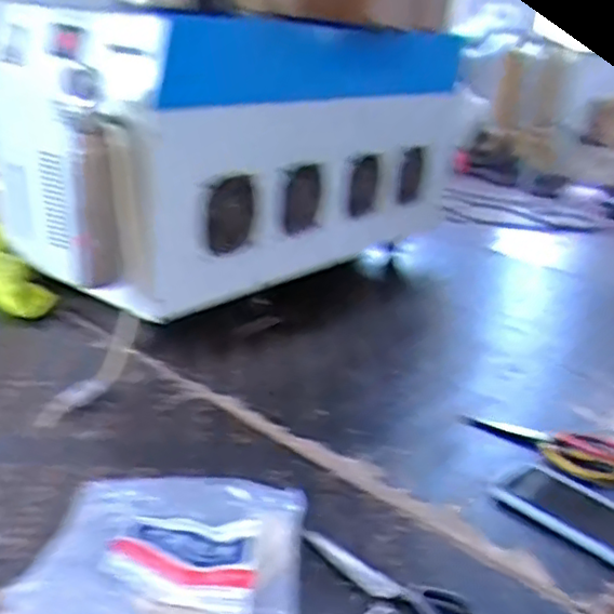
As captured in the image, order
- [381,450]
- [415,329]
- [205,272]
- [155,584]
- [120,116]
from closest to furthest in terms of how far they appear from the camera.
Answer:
[155,584] → [381,450] → [120,116] → [205,272] → [415,329]

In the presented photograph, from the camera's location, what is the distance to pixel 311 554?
625 mm

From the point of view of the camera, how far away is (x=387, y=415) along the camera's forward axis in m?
0.901

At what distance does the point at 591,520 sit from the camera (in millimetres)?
749

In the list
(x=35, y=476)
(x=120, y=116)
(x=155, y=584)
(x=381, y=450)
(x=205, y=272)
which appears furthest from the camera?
(x=205, y=272)

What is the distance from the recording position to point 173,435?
2.552ft

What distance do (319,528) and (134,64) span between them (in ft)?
1.952

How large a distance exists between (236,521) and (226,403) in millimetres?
218

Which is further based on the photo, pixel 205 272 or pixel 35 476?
pixel 205 272

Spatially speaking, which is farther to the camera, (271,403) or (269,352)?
(269,352)

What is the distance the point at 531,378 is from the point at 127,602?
2.233 feet

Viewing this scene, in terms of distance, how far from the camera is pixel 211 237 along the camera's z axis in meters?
1.029

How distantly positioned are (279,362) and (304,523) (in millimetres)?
318

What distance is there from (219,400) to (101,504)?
224mm

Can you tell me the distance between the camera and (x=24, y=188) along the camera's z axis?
106.4 centimetres

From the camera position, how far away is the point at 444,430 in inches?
33.62

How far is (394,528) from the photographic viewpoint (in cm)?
66.1

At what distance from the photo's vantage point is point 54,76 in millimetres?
990

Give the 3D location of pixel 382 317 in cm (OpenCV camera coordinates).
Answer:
(13.7, 1.9, 130.9)

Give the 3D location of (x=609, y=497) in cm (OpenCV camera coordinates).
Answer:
(31.2, 19.7, 73.0)

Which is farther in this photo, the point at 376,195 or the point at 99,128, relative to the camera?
the point at 376,195

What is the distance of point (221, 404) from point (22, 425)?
0.219 metres

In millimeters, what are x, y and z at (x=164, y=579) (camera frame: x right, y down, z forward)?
(-111, 212, 550)
